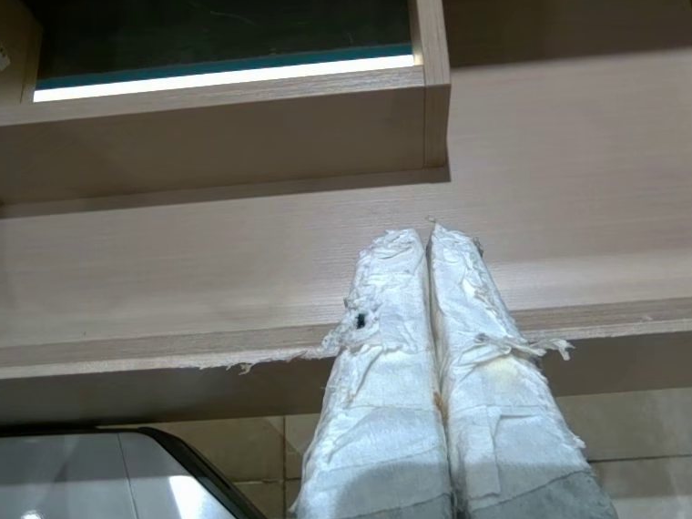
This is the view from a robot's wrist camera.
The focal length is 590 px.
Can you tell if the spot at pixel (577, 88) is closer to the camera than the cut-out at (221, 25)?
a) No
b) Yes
b) Yes
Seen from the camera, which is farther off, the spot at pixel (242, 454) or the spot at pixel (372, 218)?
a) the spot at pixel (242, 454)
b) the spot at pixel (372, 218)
a) the spot at pixel (242, 454)
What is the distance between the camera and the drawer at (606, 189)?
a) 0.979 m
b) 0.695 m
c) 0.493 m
c) 0.493 m
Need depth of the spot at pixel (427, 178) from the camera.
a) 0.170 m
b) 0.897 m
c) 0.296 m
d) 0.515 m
d) 0.515 m
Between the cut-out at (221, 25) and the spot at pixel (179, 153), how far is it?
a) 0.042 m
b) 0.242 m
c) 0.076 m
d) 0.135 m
b) 0.242 m
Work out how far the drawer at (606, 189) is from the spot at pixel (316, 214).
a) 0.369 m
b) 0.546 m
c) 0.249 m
c) 0.249 m
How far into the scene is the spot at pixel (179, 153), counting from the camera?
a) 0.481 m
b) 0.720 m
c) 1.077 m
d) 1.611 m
a) 0.481 m
